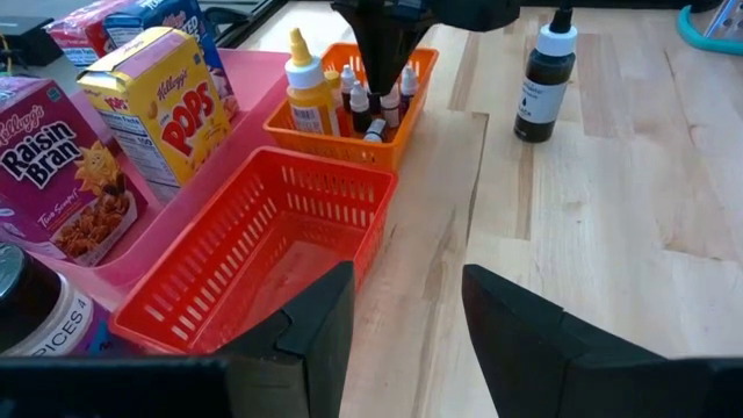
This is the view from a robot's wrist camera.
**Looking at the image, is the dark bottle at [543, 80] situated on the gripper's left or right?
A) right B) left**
A) right

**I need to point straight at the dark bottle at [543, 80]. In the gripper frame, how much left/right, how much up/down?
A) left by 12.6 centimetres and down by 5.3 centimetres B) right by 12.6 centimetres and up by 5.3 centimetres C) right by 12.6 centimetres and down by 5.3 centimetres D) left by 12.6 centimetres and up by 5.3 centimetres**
B) right by 12.6 centimetres and up by 5.3 centimetres

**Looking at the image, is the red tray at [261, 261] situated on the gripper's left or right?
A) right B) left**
B) left

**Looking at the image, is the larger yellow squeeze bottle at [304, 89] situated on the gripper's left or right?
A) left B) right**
A) left

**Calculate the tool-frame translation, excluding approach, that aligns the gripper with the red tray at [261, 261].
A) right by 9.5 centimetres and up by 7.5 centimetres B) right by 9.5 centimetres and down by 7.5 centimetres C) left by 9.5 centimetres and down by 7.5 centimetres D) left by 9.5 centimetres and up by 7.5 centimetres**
C) left by 9.5 centimetres and down by 7.5 centimetres

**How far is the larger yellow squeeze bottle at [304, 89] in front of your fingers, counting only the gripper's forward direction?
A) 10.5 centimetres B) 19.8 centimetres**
B) 19.8 centimetres

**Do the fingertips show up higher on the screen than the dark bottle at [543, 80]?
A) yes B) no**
B) no

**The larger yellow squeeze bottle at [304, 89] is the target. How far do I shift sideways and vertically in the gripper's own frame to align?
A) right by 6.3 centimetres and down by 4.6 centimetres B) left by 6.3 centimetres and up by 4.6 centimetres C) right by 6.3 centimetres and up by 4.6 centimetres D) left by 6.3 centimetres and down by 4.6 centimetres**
B) left by 6.3 centimetres and up by 4.6 centimetres

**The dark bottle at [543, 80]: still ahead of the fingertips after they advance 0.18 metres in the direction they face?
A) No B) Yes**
B) Yes

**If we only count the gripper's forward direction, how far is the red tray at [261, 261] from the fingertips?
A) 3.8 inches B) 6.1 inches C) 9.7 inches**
B) 6.1 inches

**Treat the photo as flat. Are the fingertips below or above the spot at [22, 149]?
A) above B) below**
B) below

